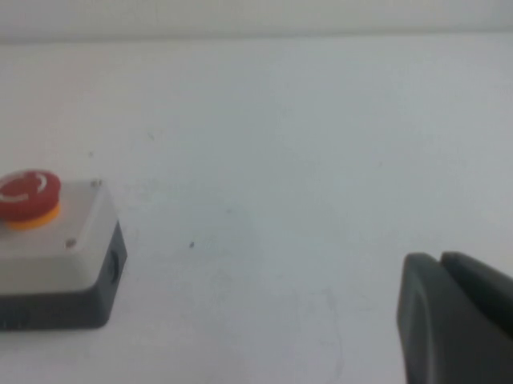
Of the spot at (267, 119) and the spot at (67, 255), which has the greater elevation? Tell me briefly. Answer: Of the spot at (267, 119) and the spot at (67, 255), the spot at (67, 255) is higher.
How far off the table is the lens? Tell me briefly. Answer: The lens's height over the table is 9.0 inches.
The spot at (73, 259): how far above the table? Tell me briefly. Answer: Relative to the table, the height of the spot at (73, 259) is 2.3 inches.
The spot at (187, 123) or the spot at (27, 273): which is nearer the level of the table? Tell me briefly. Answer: Of the spot at (187, 123) and the spot at (27, 273), the spot at (187, 123) is lower.
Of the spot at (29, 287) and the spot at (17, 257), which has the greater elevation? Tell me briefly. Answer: Of the spot at (29, 287) and the spot at (17, 257), the spot at (17, 257) is higher.
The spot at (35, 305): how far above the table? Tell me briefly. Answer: Relative to the table, the height of the spot at (35, 305) is 1.0 inches.
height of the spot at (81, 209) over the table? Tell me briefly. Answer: Measured up from the table, the spot at (81, 209) is at 2.6 inches.
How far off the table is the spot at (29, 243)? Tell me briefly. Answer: The spot at (29, 243) is 2.6 inches above the table.
